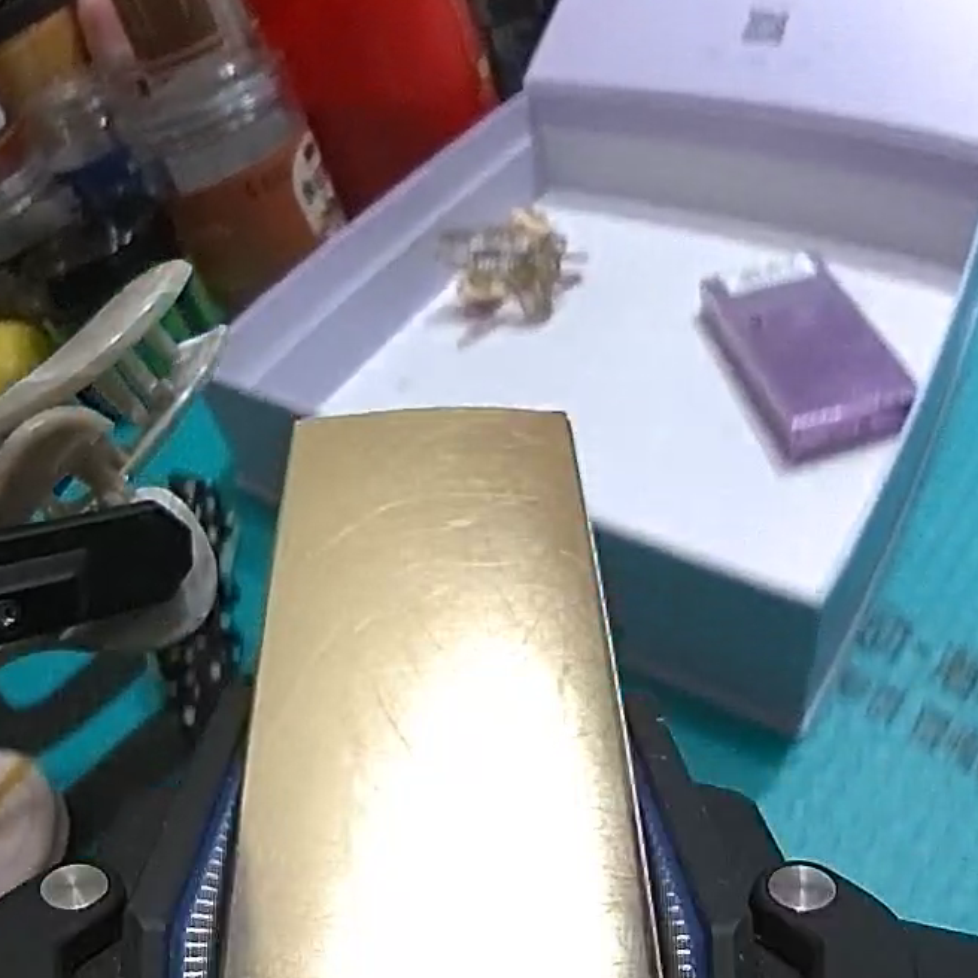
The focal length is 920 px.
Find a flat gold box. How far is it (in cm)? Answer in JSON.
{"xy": [445, 717], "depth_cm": 10.2}
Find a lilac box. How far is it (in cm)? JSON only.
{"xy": [698, 598], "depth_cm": 21.0}
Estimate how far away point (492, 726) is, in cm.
10.0
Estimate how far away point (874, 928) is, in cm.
6.6
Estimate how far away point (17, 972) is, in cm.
6.1
